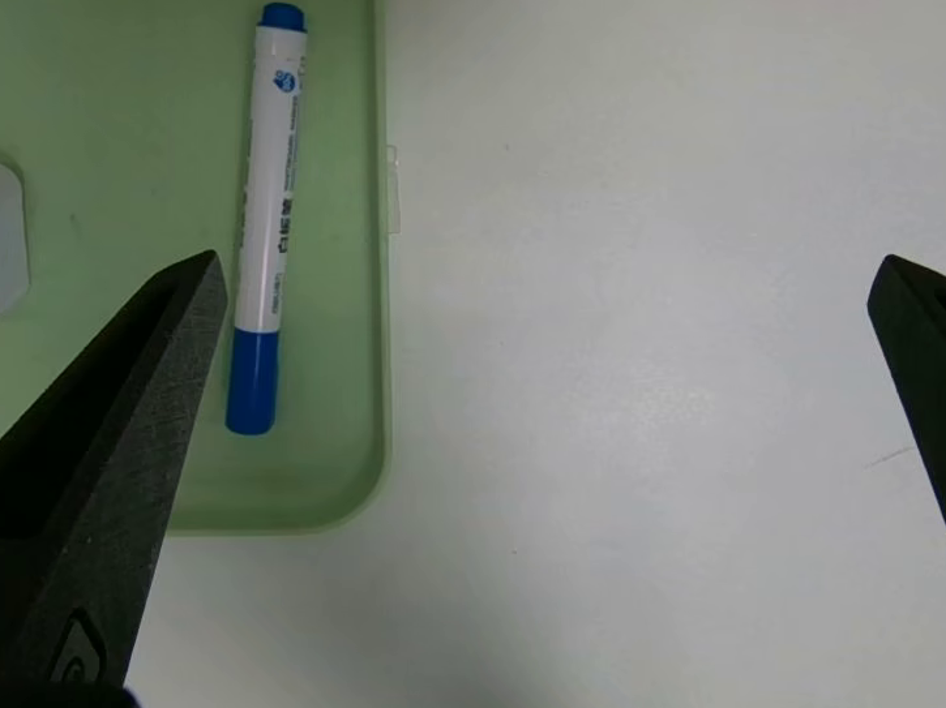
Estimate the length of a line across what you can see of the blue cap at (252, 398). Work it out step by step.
Physical span ≈ 3.8 cm
Edge pixels: (249, 435), (258, 332)
Apparent span = √((258 − 249)² + (435 − 332)²) = 103 px
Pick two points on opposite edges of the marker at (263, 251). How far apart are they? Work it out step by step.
Physical span ≈ 14.6 cm
Edge pixels: (250, 435), (283, 3)
Apparent span = √((283 − 250)² + (435 − 3)²) = 433 px
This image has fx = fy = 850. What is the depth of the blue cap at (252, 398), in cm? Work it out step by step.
Distance = focal length × physical span ÷ apparent span = 850 × 3.8 ÷ 103 = 31.4 cm
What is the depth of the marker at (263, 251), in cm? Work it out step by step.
Distance = focal length × physical span ÷ apparent span = 850 × 14.6 ÷ 433 = 28.7 cm
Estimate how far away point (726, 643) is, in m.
0.353
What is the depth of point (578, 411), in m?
0.322
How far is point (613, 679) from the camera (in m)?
0.355
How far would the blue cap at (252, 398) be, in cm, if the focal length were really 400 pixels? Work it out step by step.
Distance = focal length × physical span ÷ apparent span = 400 × 3.8 ÷ 103 = 14.8 cm
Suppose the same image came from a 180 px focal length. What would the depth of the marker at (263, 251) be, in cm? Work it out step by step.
Distance = focal length × physical span ÷ apparent span = 180 × 14.6 ÷ 433 = 6.1 cm
